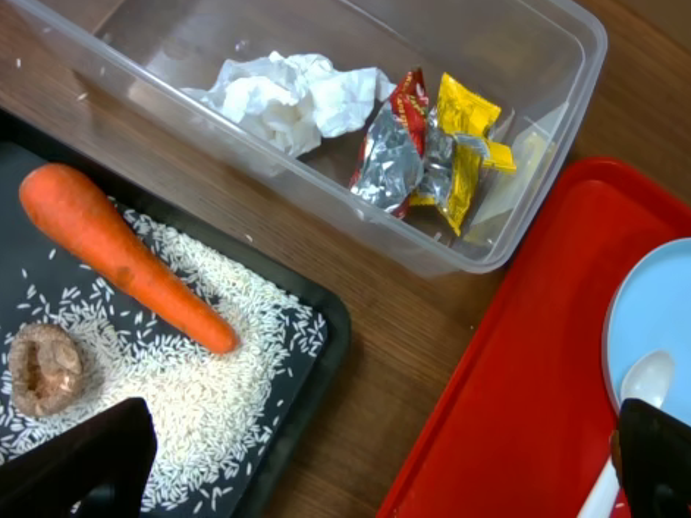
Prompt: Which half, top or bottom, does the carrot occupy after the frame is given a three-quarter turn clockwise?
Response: Bottom

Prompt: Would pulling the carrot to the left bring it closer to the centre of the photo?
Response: No

